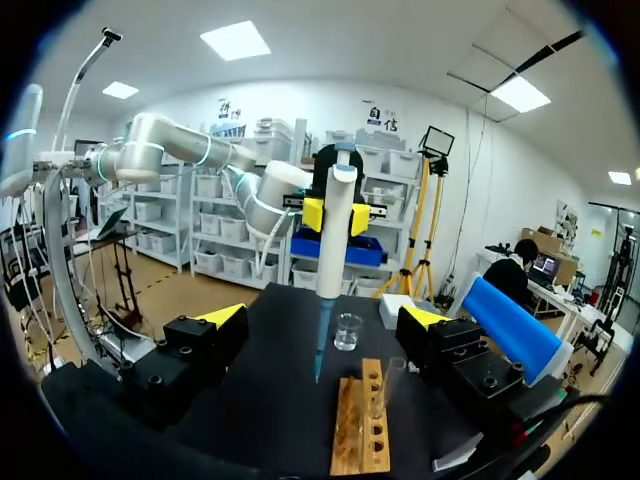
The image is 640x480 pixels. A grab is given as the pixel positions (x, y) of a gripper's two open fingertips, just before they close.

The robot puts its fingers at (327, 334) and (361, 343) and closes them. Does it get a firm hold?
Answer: No

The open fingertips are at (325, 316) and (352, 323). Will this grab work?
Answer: No

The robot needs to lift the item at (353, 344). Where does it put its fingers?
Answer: [[332, 326], [364, 333]]

